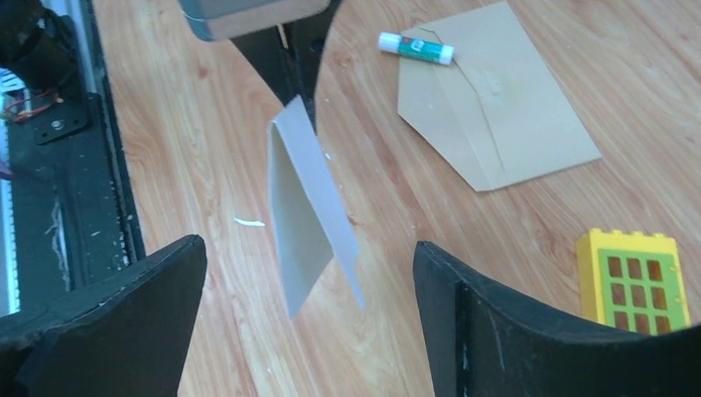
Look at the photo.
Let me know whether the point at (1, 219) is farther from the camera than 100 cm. no
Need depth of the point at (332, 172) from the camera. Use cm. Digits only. 44.7
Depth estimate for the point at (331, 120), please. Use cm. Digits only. 47.2
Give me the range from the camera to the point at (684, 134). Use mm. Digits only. 430
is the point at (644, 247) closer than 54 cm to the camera yes
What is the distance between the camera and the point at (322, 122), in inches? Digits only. 18.6
